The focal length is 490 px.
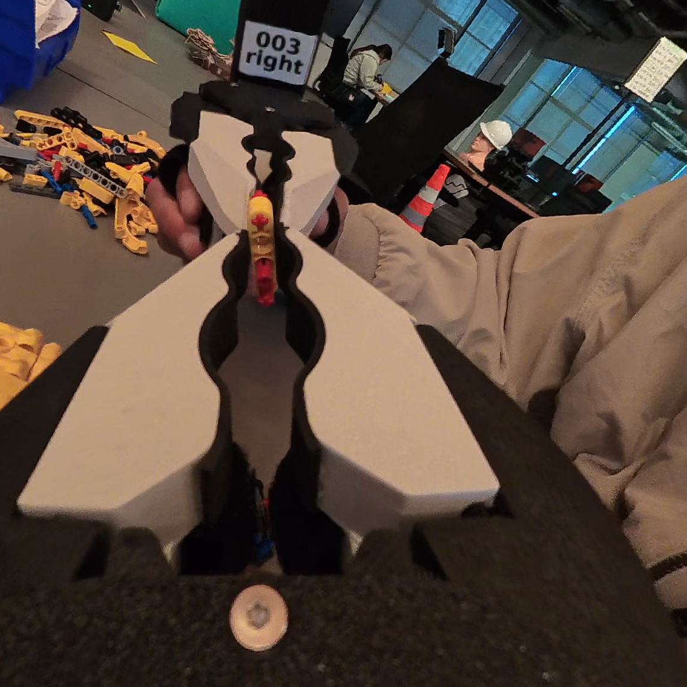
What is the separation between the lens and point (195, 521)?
0.075 m

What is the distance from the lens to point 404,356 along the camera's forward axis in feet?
0.303

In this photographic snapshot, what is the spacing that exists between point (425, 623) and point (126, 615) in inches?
1.20

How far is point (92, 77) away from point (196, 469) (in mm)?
667

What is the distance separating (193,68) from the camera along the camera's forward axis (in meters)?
0.935

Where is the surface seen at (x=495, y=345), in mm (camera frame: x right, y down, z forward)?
(126, -4, 447)

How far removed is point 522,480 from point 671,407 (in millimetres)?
356

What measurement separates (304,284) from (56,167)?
12.95 inches

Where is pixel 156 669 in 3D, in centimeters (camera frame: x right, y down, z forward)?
(-1.8, 3.0, 4.8)

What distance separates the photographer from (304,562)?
0.768ft

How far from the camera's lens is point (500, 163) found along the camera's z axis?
3.515 meters

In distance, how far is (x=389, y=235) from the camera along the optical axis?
0.403 metres

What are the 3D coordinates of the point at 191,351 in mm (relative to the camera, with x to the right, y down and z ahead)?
(-28, 1, 86)

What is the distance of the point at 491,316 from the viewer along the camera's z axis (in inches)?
17.70

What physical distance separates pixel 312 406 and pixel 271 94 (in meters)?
0.225

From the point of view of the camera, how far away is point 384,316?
3.96 inches

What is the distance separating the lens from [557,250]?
0.440 metres
